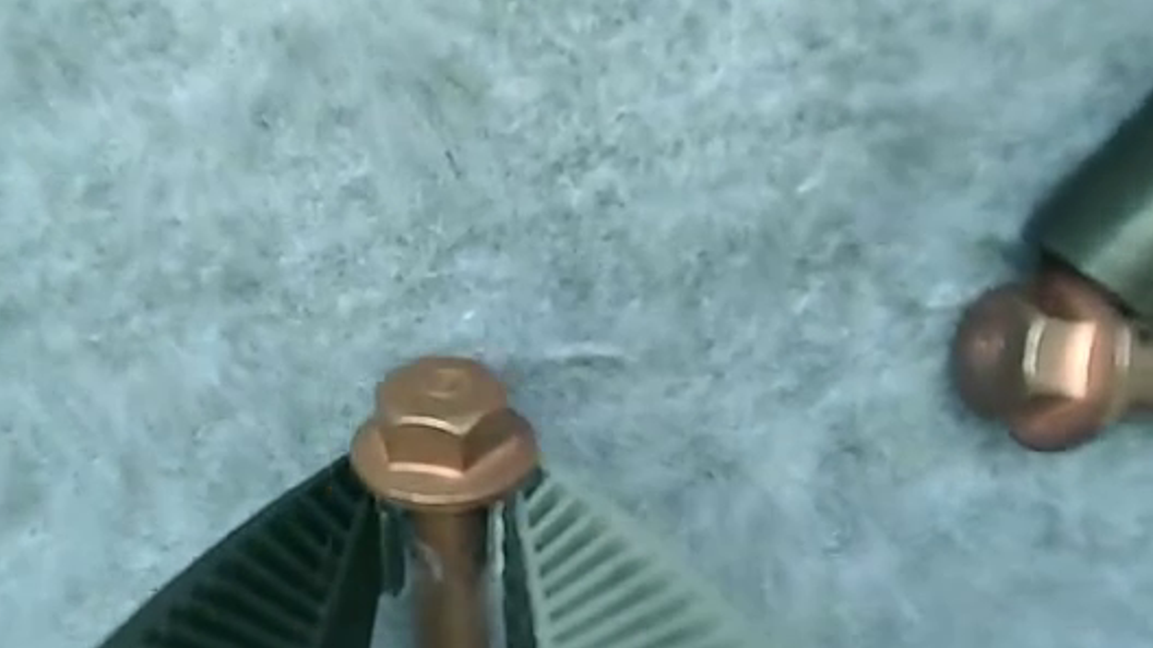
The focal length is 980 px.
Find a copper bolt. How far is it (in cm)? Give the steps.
Pixel: (1051, 365)
Edge pixels: (1035, 282), (1088, 439)
Span in pixels = √((1088 - 1035)² + (439 - 282)²) = 166 px
Actual span ≈ 1.8 cm
Depth = focal length · actual span / span in pixels = 980 · 1.8 / 166 = 10.6 cm
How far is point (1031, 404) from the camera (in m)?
0.105
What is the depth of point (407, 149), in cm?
11.1
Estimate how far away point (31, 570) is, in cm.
13.6
